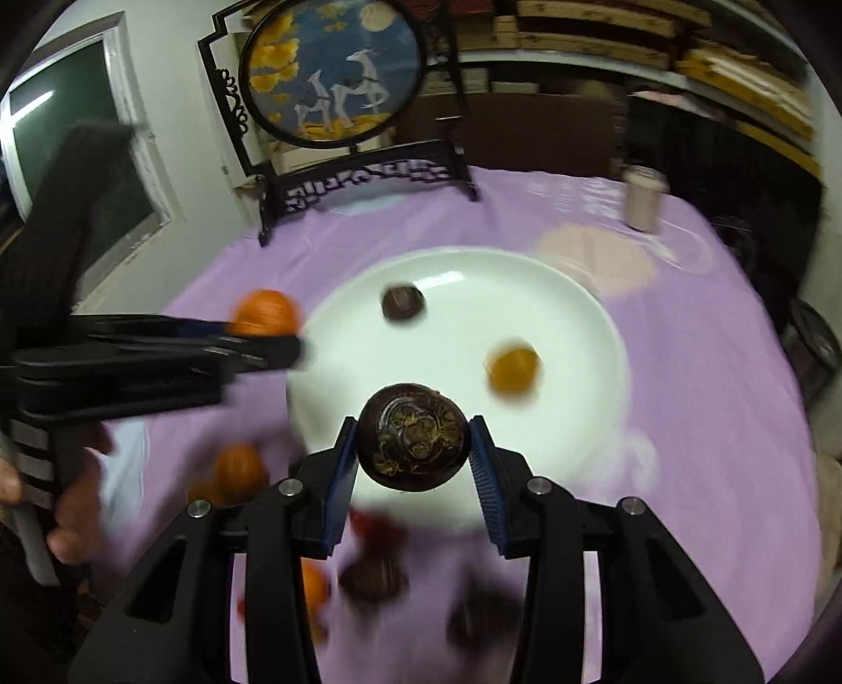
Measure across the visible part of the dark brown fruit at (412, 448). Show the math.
Actual size ≈ 3.9 cm
Endpoints: (412, 384), (412, 491)
Size in pixels = 491 - 384 = 107 px
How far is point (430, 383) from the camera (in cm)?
24.4
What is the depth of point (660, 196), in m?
0.32
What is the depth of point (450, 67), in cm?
37.1
